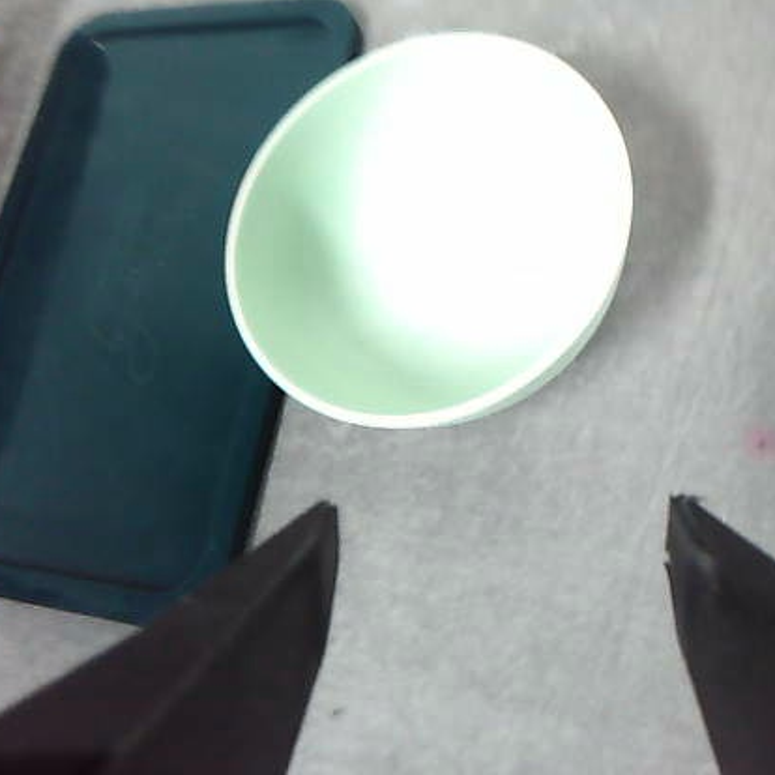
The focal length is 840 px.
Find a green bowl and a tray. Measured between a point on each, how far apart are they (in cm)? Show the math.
Green bowl: pixel (429, 225), depth ≈ 33.3 cm
Tray: pixel (90, 306), depth ≈ 35.9 cm
Gap across the image ≈ 14.8 cm
Depth gap = 35.9 - 33.3 = 2.6 cm
Straight-line distance = √(gap across the image² + depth gap²) = √(14.8² + 2.6²) = 15.0 cm
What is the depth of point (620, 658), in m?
0.260
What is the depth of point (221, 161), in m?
0.366
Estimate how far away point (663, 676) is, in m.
0.255
